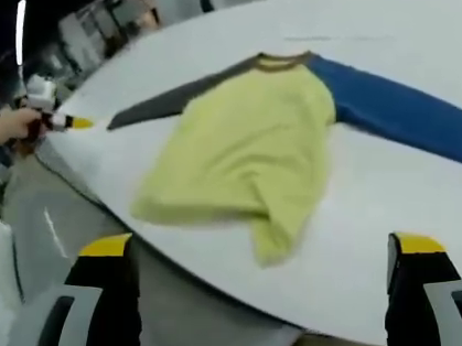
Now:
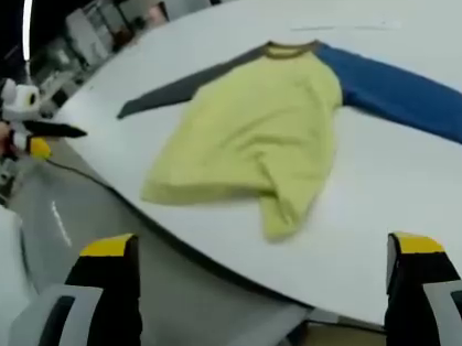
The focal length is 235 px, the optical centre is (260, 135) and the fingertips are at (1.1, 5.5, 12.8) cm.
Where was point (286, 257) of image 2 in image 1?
[278, 280]
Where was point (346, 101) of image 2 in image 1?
[340, 118]
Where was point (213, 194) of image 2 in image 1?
[204, 215]
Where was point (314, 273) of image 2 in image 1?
[308, 297]
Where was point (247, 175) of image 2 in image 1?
[239, 196]
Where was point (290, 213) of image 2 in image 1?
[282, 236]
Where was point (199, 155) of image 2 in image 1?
[189, 173]
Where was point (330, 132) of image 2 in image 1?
[323, 151]
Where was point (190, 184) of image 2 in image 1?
[181, 203]
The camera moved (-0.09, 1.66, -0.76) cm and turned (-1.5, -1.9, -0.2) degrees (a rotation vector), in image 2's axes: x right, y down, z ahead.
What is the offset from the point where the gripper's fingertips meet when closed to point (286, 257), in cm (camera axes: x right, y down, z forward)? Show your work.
Match in image 1: (278, 280)
Lens distortion: too large to triangulate
Depth by eye ≈ 20.8 cm
Right of the camera ≈ 2.5 cm
Down from the camera ≈ 12.1 cm
From the fingertips = (right, down, depth) - fingertips = (2.5, 12.1, 20.8) - (1.1, 5.5, 12.8) = (1.4, 6.6, 8.0) cm
If I closed now, would that point be between the fingertips? no
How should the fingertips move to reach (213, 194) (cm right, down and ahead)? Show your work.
Match in image 1: (204, 215)
Lens distortion: too large to triangulate
Depth by eye ≈ 28.6 cm
Right of the camera ≈ -6.0 cm
Down from the camera ≈ 7.5 cm
From the fingertips = (right, down, depth) - fingertips = (-6.0, 7.5, 28.6) - (1.1, 5.5, 12.8) = (-7.1, 2.0, 15.8) cm
If I closed now, would that point be between the fingertips? no
